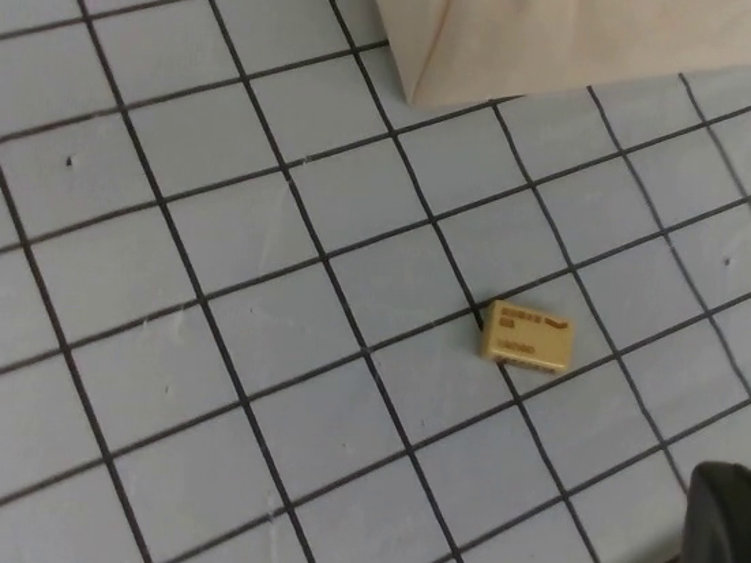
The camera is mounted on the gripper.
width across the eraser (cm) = 2.3
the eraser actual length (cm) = 3.7
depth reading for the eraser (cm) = 32.7
